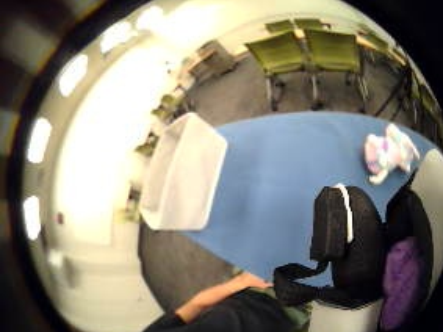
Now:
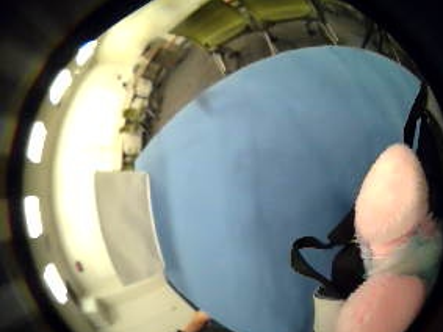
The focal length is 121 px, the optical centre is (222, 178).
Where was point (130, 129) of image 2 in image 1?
[161, 115]
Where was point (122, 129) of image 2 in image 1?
[155, 111]
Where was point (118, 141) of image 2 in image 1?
[148, 119]
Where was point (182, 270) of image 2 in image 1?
[246, 217]
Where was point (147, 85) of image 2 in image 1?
[190, 81]
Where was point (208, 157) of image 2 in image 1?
[305, 135]
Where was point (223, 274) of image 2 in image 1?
[302, 203]
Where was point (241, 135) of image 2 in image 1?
[324, 130]
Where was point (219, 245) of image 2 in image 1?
[305, 180]
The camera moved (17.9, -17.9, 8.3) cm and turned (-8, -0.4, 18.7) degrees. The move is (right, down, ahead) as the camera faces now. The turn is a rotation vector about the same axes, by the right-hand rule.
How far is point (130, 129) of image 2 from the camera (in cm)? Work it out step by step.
Match in image 1: (161, 115)
Lens distortion: too large to triangulate
Estimated depth ≈ 211.6 cm
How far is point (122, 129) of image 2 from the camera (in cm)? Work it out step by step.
Match in image 1: (155, 111)
Lens distortion: too large to triangulate
Estimated depth ≈ 197.2 cm
